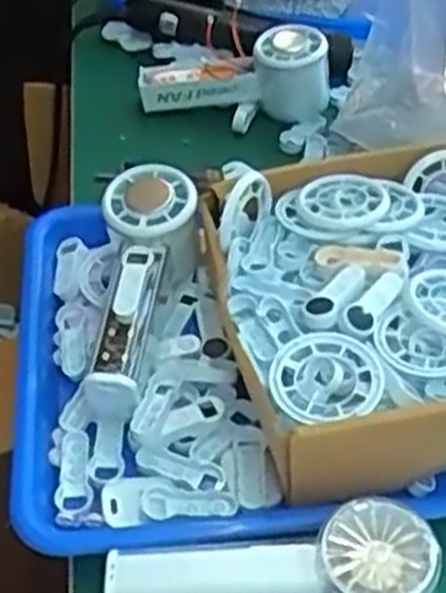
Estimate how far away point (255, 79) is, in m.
0.726
